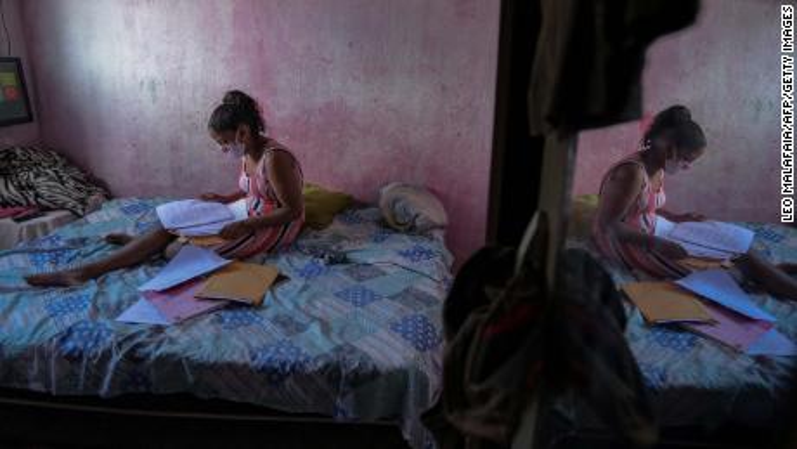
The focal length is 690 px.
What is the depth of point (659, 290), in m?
2.097
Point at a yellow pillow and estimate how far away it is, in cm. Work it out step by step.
Pixel: (323, 205)
Edges: (305, 210), (350, 196)
Size in pixels = sqrt((350 - 305)^2 + (210 - 196)^2) = 47 px
Actual size ≈ 27.3 cm
Distance from the camera = focal length * actual size / size in pixels = 690 * 27.3 / 47 = 400.8 cm
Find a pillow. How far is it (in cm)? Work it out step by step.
Pixel: (411, 208)
Edges: (380, 196), (447, 222)
Size in pixels = sqrt((447 - 380)^2 + (222 - 196)^2) = 72 px
Actual size ≈ 40.4 cm
Distance from the camera = focal length * actual size / size in pixels = 690 * 40.4 / 72 = 387.2 cm
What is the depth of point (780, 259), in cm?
202.8
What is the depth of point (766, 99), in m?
2.008
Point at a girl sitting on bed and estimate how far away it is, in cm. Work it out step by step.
Pixel: (255, 184)
Edges: (37, 285), (293, 156)
Size in pixels = sqrt((293 - 37)^2 + (285 - 156)^2) = 287 px
Actual size ≈ 144.9 cm
Distance from the camera = focal length * actual size / size in pixels = 690 * 144.9 / 287 = 348.4 cm
